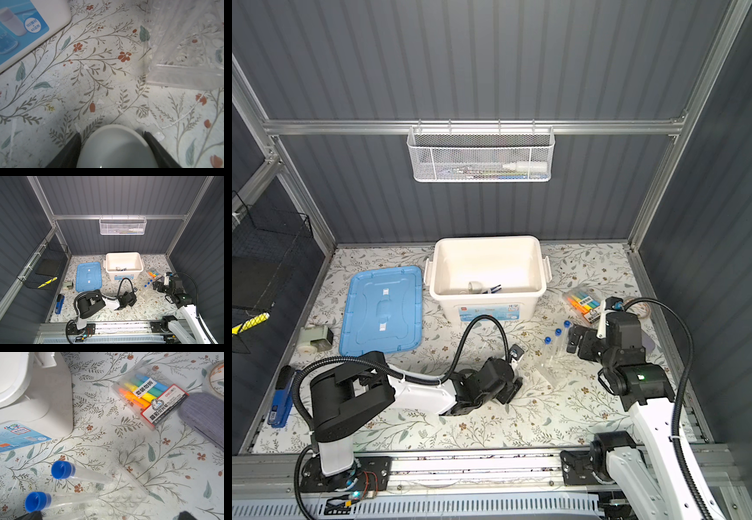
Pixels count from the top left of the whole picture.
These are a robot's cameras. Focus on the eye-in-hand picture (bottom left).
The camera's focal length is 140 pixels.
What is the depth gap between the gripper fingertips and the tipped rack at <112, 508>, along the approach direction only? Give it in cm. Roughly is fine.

I'd say 11 cm.

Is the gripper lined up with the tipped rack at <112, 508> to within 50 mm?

No.

